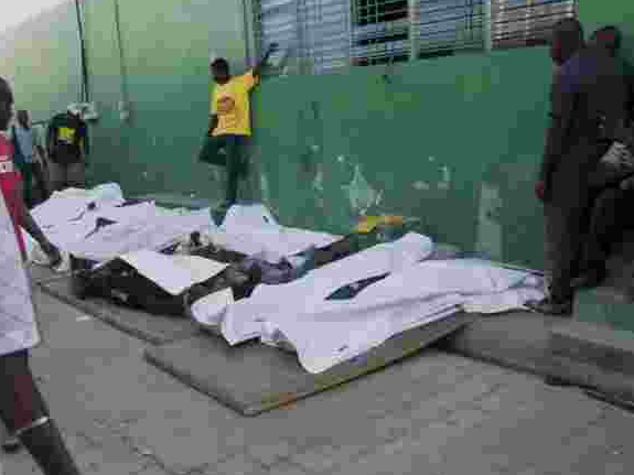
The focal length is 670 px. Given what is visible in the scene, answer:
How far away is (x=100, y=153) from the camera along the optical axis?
9.89 m

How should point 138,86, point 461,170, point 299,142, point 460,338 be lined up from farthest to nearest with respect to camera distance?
point 138,86
point 299,142
point 461,170
point 460,338

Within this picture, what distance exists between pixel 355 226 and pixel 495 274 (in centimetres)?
174

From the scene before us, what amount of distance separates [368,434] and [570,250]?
1.64 metres

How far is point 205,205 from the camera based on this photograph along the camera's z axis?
7358 mm

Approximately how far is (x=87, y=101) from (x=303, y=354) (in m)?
7.51

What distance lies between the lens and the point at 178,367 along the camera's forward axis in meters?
3.83

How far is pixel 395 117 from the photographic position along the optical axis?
539 cm

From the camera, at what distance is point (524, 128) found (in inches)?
178

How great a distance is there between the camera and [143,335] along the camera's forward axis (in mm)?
4503

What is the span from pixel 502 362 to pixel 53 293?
3.93 metres

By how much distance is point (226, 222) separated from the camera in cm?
640

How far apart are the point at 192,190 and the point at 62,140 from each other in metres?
2.66

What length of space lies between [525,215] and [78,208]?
17.7 feet

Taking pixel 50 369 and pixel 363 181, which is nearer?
pixel 50 369

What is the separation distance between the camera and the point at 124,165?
935 cm

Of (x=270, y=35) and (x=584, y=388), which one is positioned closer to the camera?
(x=584, y=388)

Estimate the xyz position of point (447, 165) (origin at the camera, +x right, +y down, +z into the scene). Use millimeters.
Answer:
(961, -533, 5064)

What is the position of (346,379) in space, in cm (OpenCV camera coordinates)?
(15, 75, 357)

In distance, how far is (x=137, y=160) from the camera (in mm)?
9010

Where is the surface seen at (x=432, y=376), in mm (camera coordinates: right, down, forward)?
(615, 742, 3647)

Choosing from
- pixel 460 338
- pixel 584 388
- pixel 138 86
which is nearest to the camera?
pixel 584 388

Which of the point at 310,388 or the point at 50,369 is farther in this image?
the point at 50,369
